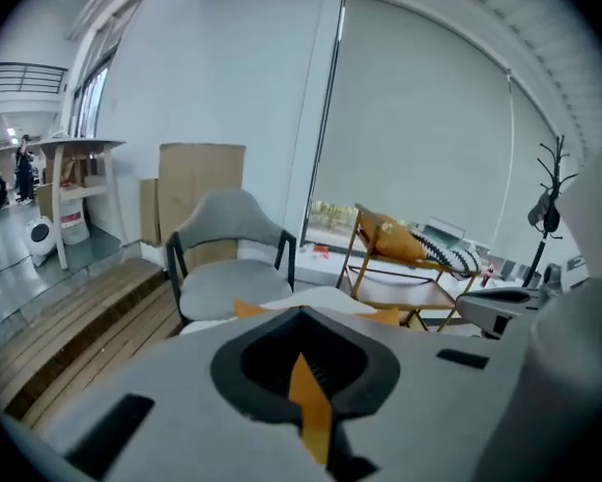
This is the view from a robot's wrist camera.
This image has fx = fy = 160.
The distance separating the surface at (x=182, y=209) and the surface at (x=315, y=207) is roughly 91 cm.
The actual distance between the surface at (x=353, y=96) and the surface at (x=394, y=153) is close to 44 cm.
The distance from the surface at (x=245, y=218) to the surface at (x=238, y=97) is 68 cm.
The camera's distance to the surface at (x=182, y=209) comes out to 84 cm.
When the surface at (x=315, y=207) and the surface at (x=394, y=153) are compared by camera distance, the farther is the surface at (x=315, y=207).
